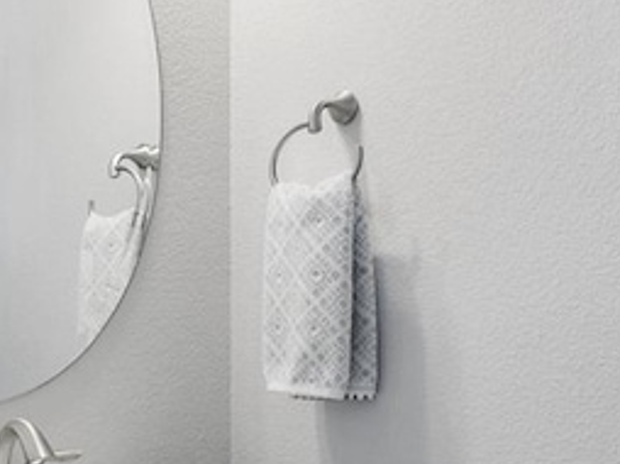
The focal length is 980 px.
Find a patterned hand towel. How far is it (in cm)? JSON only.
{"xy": [318, 294], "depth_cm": 128.4}
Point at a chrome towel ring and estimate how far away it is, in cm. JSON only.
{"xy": [313, 125], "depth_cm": 136.6}
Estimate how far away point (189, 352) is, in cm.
150.4
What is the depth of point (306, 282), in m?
1.29
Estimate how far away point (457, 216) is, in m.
1.25
